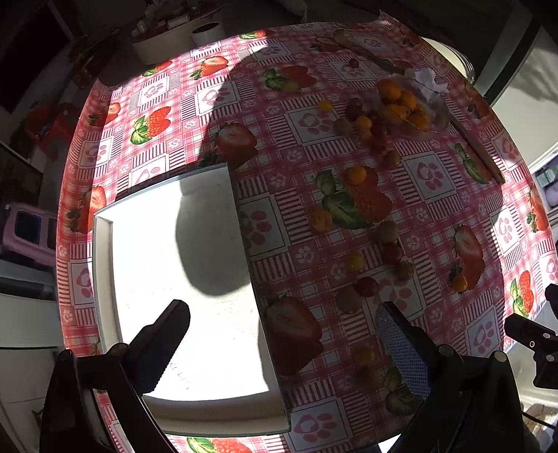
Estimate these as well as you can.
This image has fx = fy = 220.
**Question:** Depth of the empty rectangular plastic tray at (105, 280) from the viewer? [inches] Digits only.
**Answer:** 8.9

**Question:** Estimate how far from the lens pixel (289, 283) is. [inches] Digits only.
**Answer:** 8.9

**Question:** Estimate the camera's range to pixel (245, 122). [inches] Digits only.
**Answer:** 11.6

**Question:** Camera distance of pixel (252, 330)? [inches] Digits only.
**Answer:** 8.3

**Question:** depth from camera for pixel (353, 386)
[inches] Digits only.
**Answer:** 7.3

